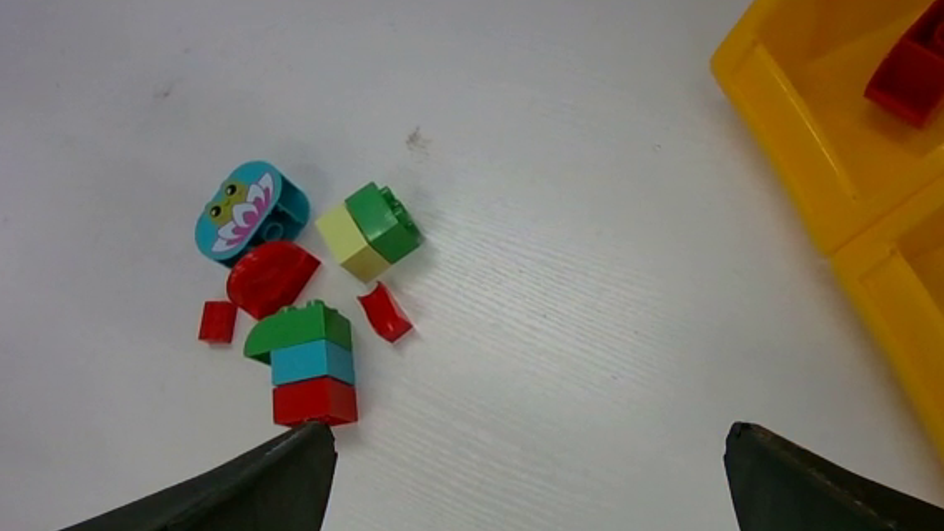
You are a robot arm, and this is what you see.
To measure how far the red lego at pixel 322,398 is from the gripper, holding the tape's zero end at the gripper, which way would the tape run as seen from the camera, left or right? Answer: Left.
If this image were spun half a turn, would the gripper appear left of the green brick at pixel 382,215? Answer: Yes.
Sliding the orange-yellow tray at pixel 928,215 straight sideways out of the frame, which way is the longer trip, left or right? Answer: Left.
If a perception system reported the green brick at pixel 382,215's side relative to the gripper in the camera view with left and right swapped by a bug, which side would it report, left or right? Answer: Right.
